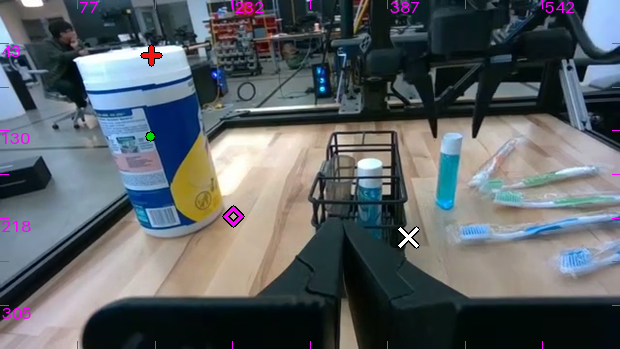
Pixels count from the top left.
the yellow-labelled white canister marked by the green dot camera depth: 33.8cm
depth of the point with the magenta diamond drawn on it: 43.4cm
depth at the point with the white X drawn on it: 36.6cm
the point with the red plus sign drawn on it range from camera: 31.6cm
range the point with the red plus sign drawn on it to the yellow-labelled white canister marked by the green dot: 8.3cm
